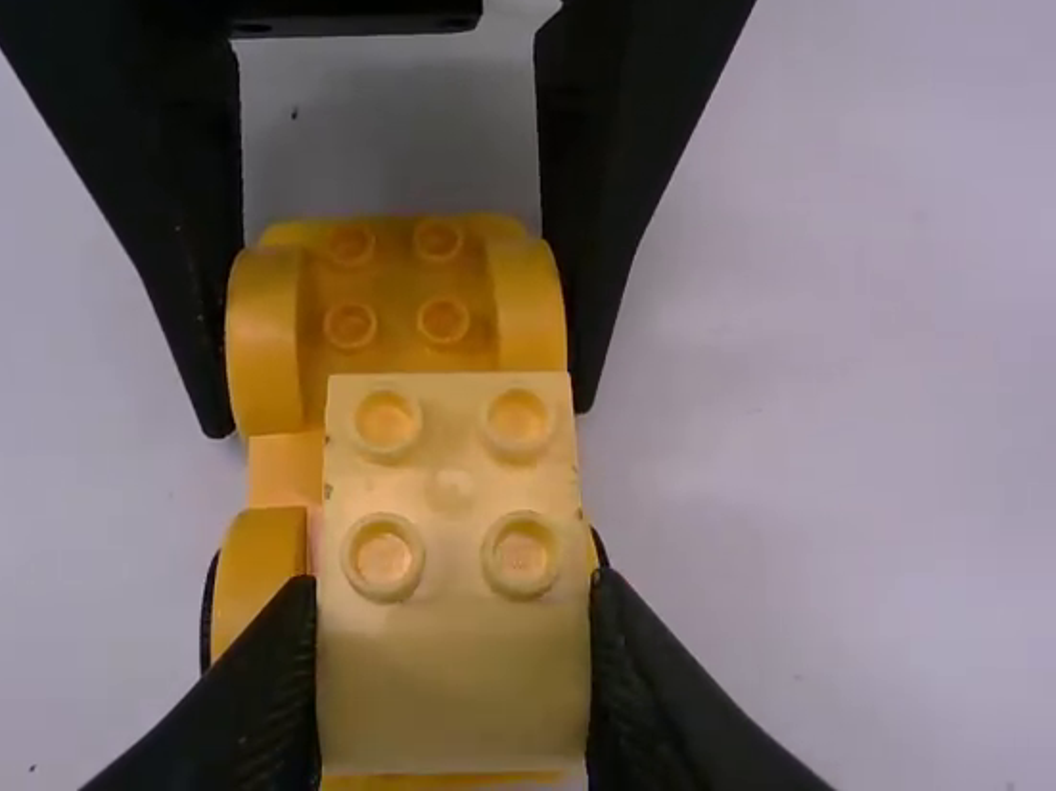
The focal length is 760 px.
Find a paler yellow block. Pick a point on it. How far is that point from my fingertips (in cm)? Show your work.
Where the fingertips would meet: at (452, 615), depth ~ 9.5 cm
Paler yellow block: at (455, 565), depth ~ 9.0 cm
Ahead = object depth - fingertip depth = 9.0 - 9.5 = -0.5 cm
Right of the fingertips ~ 0.0 cm
Down from the fingertips ~ -0.8 cm
Straight-line distance = sqrt(ahead**2 + right**2 + down**2) = sqrt((-0.5)**2 + 0.0**2 + (-0.8)**2) = 0.9 cm
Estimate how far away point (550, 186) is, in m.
0.136
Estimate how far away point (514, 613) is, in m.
0.088
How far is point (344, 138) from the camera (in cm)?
17.4
